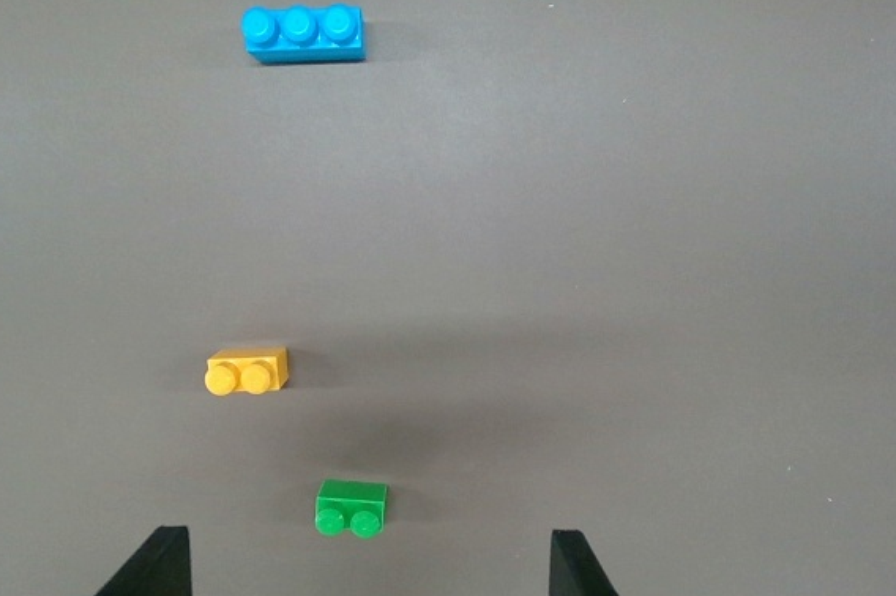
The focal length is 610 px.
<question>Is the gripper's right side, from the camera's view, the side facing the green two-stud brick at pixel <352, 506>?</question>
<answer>no</answer>
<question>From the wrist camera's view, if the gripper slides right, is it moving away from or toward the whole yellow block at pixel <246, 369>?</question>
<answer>away from</answer>
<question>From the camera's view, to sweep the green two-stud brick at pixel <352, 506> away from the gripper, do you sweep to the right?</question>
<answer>no</answer>
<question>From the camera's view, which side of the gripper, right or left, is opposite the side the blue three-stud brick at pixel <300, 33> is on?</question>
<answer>right</answer>
